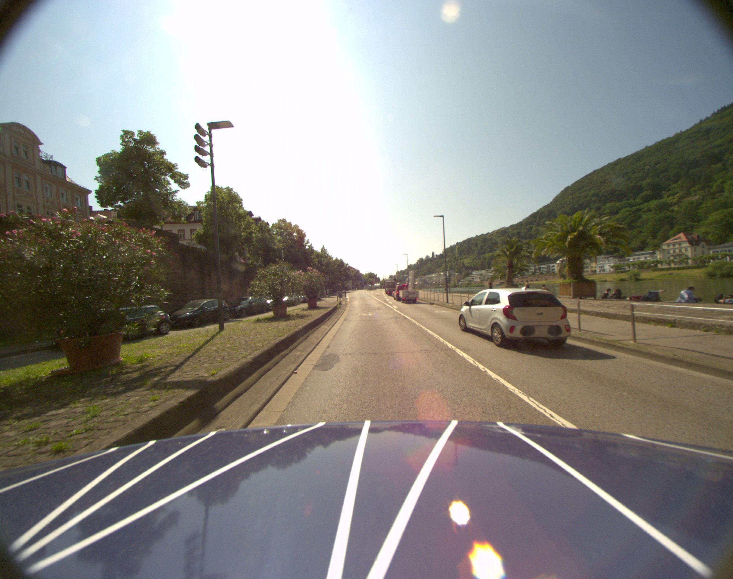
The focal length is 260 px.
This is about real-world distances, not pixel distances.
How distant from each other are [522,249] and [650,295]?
39.9 ft

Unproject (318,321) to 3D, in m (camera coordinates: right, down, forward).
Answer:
(-2.08, 1.24, 10.84)

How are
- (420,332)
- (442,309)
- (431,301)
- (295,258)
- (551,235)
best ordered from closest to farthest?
(420,332) → (551,235) → (442,309) → (431,301) → (295,258)

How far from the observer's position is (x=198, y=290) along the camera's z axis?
1823 cm

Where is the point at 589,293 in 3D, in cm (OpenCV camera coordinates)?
(1304, 5, 1513)

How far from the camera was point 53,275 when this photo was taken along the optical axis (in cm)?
399

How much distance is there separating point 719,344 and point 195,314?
19459mm

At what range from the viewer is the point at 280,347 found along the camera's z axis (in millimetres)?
6056

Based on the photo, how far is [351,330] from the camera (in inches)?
423

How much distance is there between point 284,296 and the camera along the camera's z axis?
40.0 feet

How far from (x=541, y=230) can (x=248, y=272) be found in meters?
24.9

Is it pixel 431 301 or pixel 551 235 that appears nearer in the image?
pixel 551 235

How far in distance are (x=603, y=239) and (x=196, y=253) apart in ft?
85.1

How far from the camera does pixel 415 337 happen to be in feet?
28.7

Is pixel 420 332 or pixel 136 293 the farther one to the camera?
pixel 420 332

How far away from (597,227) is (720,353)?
1286 centimetres

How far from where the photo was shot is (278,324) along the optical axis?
10.4 m

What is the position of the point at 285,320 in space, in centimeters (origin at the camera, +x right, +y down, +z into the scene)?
(-381, 129, 1191)

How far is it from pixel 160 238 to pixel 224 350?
1377 centimetres

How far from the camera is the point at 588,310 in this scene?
11.2 metres

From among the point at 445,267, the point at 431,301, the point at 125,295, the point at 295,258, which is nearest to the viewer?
the point at 125,295

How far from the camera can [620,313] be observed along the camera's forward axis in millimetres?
9781
